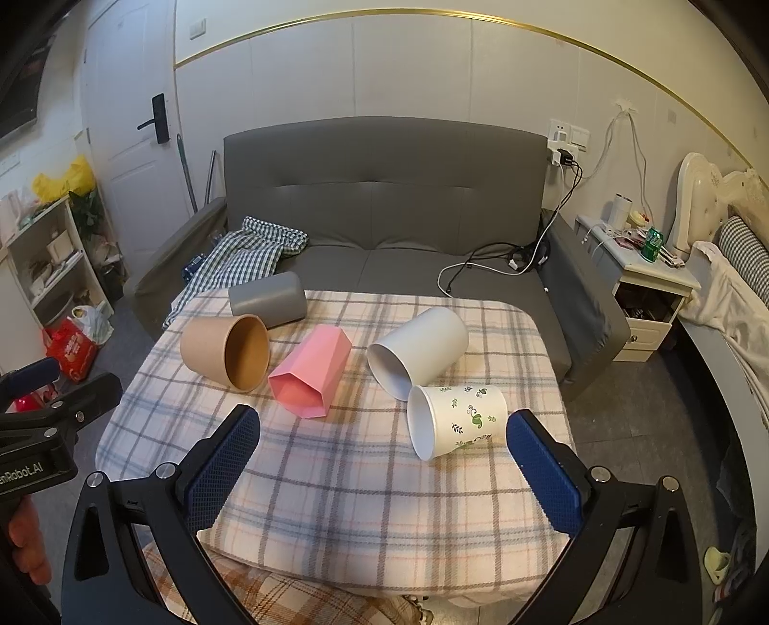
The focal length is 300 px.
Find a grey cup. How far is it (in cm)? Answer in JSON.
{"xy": [276, 298], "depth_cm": 36.8}
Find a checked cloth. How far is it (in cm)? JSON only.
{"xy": [335, 500], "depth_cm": 23.1}
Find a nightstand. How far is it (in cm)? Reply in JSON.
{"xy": [626, 274], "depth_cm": 69.2}
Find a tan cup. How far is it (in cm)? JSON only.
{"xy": [215, 343], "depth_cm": 27.3}
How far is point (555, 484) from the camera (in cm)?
6.5
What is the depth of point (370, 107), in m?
0.81
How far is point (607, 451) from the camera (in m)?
0.70
